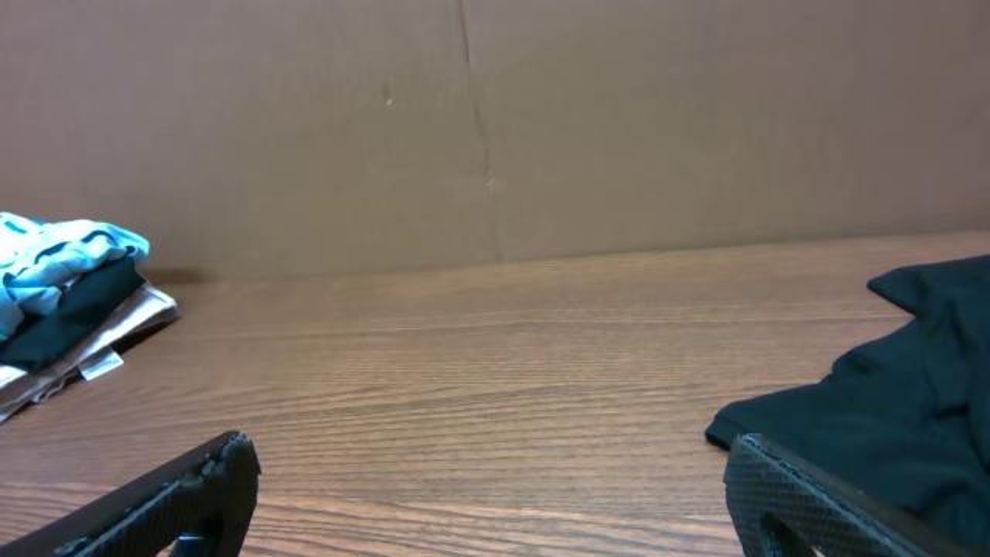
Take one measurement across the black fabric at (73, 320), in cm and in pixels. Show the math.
Actual size ≈ 4.5 cm
Endpoints: (59, 302), (85, 336)
Apparent size = sqrt((85 - 59)^2 + (336 - 302)^2) = 43 px
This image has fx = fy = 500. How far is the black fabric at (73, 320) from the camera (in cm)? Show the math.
Depth = focal length * actual size / apparent size = 500 * 4.5 / 43 = 52.3 cm
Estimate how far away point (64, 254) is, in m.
0.549
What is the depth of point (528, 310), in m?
0.536
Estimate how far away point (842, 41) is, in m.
0.482
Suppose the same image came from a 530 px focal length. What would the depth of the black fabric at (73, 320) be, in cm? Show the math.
Depth = focal length * actual size / apparent size = 530 * 4.5 / 43 = 55.5 cm
